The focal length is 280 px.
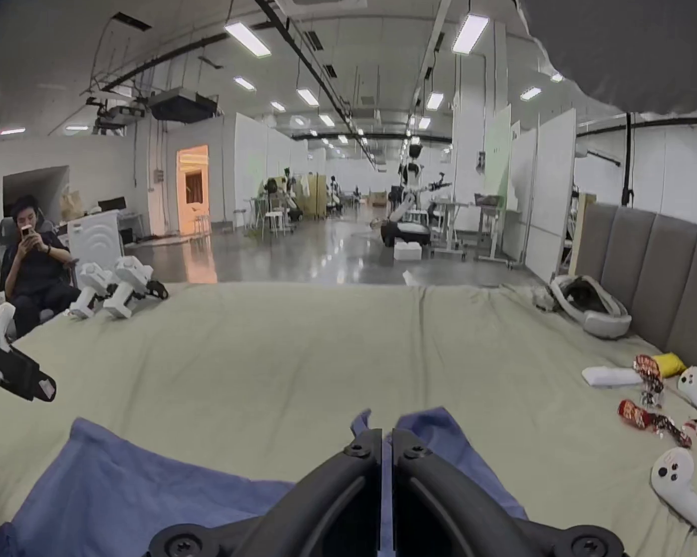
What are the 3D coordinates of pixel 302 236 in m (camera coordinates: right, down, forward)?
(-0.868, -0.790, 5.291)

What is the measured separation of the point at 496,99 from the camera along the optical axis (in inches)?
185.52

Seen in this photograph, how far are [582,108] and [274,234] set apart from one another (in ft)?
26.398

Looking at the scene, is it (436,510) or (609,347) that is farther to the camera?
(609,347)

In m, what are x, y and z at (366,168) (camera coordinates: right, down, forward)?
(0.376, -2.681, 6.679)

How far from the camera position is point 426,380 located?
43.1cm

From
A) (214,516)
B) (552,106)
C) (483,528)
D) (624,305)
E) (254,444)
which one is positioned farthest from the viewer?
(552,106)

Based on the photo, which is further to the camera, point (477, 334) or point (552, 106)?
point (552, 106)

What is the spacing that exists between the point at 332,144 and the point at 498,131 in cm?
447.9

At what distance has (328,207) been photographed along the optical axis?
688.6 centimetres

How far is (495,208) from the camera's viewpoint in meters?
3.299

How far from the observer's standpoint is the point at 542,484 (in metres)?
0.212

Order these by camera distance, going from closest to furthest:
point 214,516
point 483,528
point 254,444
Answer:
point 483,528 → point 214,516 → point 254,444

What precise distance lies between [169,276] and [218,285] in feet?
10.048

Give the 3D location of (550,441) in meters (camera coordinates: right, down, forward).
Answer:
(0.266, 0.213, 0.269)

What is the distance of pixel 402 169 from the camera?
3807 mm

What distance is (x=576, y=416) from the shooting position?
30.0 centimetres

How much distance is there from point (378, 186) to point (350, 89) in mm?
2942

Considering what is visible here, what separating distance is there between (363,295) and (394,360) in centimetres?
35.7

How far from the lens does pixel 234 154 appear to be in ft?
20.531

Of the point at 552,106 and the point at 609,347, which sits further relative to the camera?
the point at 552,106

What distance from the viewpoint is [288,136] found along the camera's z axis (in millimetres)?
7031

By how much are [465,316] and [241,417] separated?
558mm
